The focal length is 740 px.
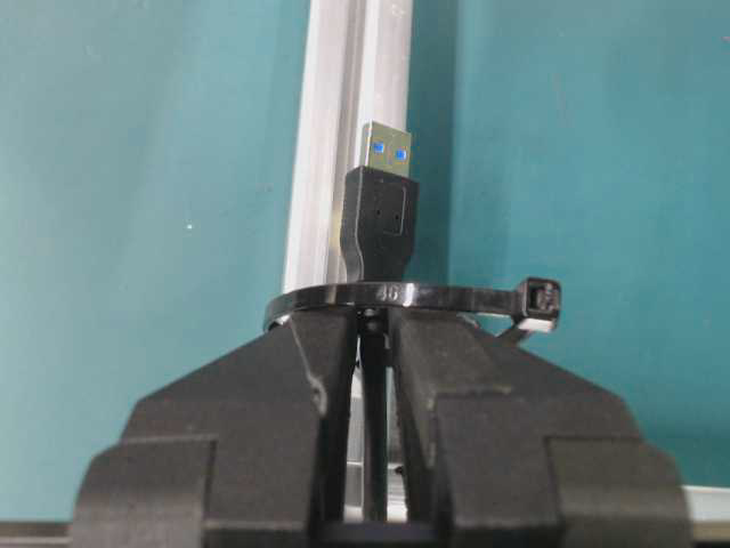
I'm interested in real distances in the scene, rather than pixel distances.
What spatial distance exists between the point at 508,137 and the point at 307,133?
0.070 m

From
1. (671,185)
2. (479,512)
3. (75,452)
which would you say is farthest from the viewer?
(671,185)

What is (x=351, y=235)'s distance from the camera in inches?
6.46

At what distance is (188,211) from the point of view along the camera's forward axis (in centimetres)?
22.0

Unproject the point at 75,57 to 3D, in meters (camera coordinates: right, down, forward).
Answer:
(-0.090, -0.072, 0.234)

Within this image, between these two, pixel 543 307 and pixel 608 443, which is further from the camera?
pixel 543 307

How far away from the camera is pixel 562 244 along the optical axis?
22.7 cm

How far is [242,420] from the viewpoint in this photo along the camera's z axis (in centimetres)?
7.7

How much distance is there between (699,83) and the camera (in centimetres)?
24.9

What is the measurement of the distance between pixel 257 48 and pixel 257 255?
7.1 cm

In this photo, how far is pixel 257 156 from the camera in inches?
8.97

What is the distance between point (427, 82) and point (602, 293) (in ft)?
0.286

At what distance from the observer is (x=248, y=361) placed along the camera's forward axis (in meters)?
0.098

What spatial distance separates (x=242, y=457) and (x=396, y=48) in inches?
6.75

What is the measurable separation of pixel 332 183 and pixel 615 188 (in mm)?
95

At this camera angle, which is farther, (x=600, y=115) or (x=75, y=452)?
(x=600, y=115)

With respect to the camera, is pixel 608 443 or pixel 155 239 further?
pixel 155 239

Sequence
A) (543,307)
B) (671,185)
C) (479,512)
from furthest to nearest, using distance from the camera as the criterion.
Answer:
(671,185)
(543,307)
(479,512)

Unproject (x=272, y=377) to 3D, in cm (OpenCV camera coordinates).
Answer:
(-1.1, 1.1, 9.0)

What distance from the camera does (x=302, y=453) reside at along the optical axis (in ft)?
0.238

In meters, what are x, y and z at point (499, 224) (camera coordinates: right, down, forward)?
(0.042, -0.018, 0.227)

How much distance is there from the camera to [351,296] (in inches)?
5.72
